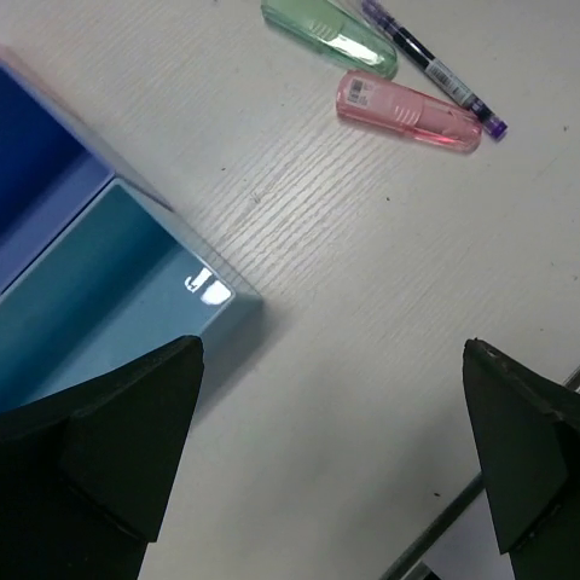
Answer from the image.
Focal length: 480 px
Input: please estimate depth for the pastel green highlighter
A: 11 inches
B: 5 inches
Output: A: 11 inches
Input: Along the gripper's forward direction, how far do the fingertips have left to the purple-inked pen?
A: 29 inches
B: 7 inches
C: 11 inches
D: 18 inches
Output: B: 7 inches
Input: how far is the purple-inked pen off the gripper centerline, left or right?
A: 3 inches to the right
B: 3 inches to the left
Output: A: 3 inches to the right
